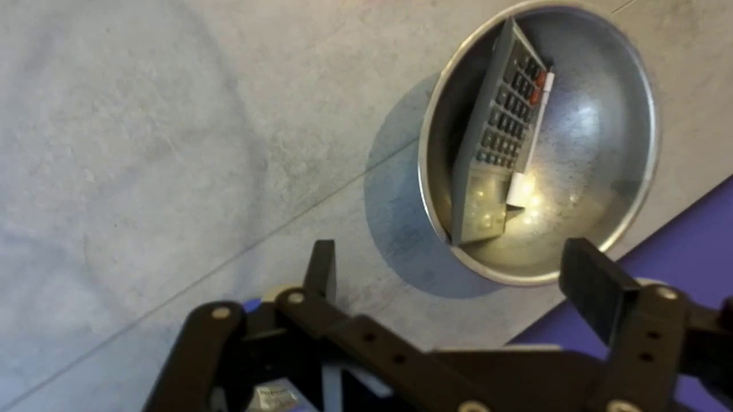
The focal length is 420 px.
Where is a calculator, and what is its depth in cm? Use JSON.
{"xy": [500, 135], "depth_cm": 30.8}
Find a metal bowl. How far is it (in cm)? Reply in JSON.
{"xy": [594, 162], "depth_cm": 35.8}
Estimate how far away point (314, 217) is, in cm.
33.7
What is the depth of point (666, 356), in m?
0.084
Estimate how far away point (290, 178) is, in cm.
32.4
